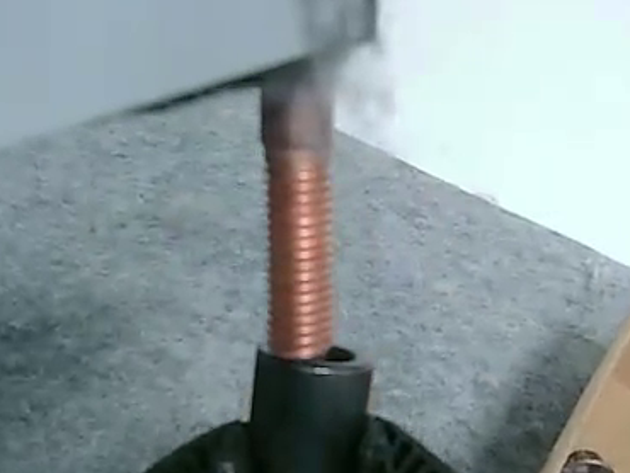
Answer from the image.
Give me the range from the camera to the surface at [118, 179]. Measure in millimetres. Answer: 438
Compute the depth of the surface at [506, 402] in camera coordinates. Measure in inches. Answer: 14
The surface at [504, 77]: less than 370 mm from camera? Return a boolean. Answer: false
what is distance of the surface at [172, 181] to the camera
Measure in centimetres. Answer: 45
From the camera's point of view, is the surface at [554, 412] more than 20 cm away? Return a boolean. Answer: true
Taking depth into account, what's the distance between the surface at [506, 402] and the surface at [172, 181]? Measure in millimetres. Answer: 227
